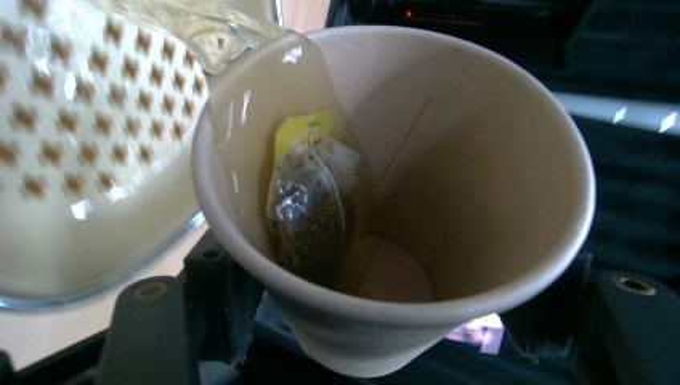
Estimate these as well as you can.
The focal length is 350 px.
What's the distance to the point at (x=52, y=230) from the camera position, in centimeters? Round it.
11 centimeters
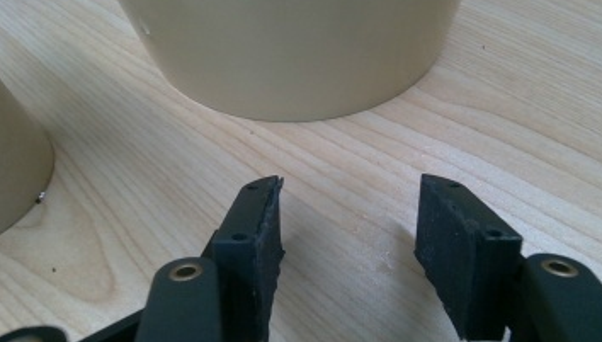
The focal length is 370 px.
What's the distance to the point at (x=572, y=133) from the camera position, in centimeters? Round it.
13 centimeters
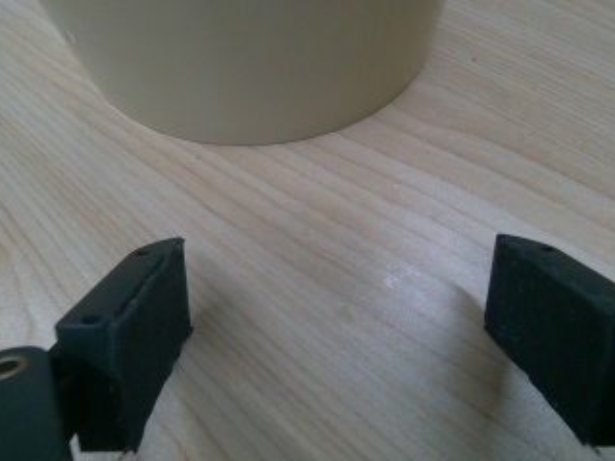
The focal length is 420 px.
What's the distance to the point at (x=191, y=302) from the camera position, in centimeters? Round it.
11 centimeters
